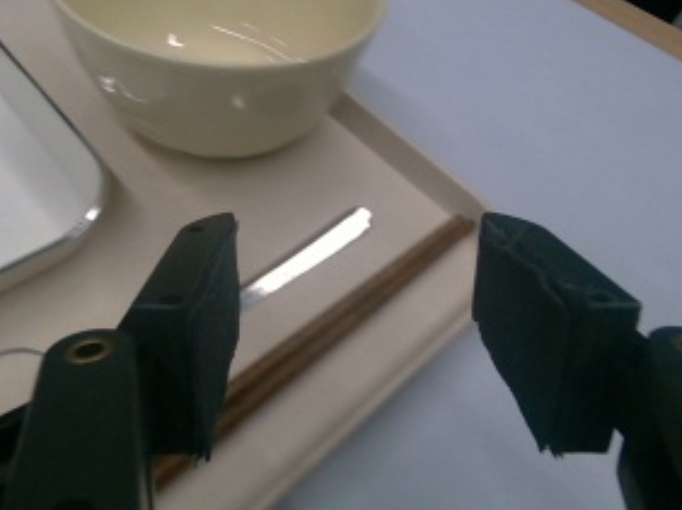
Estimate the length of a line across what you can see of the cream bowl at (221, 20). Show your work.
Physical size ≈ 9.6 cm
Edges: (73, 43), (366, 43)
Size in the image = 366 - 73 = 293 px
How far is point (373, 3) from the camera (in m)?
0.196
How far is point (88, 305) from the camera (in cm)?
17.3
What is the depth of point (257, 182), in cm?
21.7
